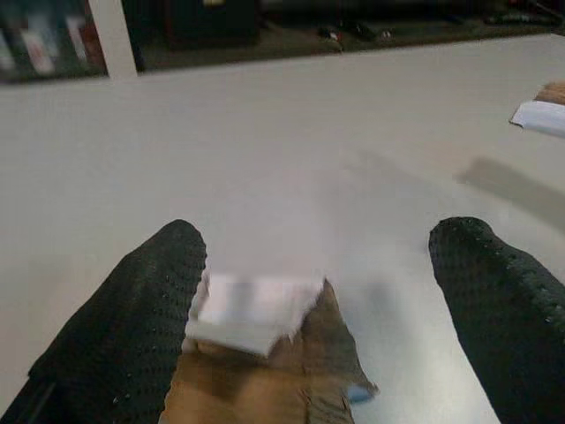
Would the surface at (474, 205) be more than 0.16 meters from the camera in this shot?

yes

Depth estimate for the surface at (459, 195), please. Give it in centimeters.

31.8

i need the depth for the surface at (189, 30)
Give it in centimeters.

86.7

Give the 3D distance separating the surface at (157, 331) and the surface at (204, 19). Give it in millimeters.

950

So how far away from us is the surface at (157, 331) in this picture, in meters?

0.070

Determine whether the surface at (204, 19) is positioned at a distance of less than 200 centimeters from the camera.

yes

